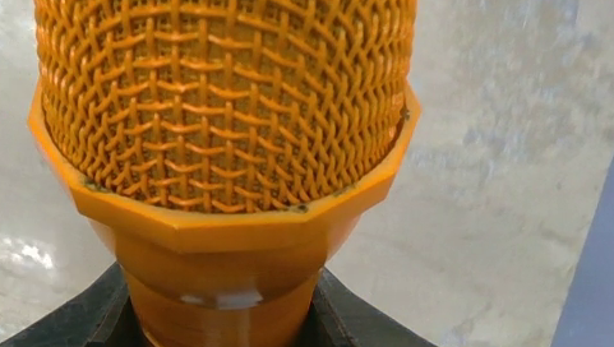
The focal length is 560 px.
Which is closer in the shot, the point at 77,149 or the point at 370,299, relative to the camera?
the point at 77,149

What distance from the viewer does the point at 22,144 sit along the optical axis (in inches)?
9.11

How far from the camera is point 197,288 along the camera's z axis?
74 mm

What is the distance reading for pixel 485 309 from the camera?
32.1 centimetres

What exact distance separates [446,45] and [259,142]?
0.25 meters

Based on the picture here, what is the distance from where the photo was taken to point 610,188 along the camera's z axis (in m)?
0.34

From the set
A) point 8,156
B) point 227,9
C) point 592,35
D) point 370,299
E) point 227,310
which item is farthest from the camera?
point 592,35

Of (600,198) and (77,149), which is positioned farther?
(600,198)

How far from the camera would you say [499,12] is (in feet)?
0.99

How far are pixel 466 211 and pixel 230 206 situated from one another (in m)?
0.26

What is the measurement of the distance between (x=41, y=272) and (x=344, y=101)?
22.2cm

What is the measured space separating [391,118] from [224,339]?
4.4cm

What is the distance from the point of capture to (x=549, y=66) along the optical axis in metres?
0.32

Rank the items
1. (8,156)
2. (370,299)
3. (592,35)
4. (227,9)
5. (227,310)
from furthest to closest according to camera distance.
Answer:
(592,35) → (370,299) → (8,156) → (227,310) → (227,9)

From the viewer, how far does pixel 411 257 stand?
0.30 m

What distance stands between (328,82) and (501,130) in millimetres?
264

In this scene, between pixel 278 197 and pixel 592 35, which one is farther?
pixel 592 35

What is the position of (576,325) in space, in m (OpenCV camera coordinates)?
(0.154, 0.089, 0.342)

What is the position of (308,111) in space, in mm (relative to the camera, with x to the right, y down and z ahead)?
(0, -7, 64)

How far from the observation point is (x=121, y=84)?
6.1 centimetres

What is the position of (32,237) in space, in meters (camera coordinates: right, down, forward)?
(-0.125, 0.029, 0.237)

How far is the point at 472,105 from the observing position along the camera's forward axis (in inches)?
11.91

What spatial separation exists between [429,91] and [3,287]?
22.8 centimetres
